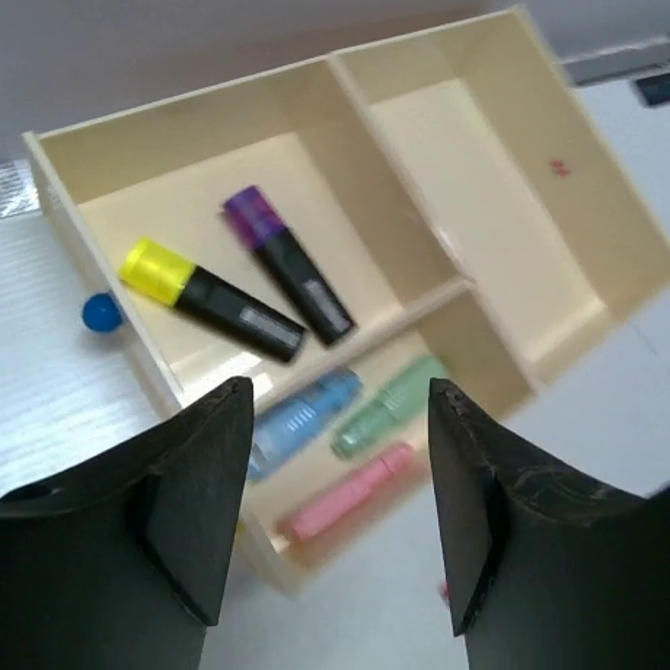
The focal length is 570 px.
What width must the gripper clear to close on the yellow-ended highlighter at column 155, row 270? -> about 1.0 in
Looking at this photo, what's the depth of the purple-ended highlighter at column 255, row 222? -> about 13.0 in
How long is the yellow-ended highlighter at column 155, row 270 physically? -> about 4.0 in
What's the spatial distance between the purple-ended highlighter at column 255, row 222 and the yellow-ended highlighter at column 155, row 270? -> about 2.5 in
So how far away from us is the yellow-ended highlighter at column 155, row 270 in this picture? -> about 11.8 in
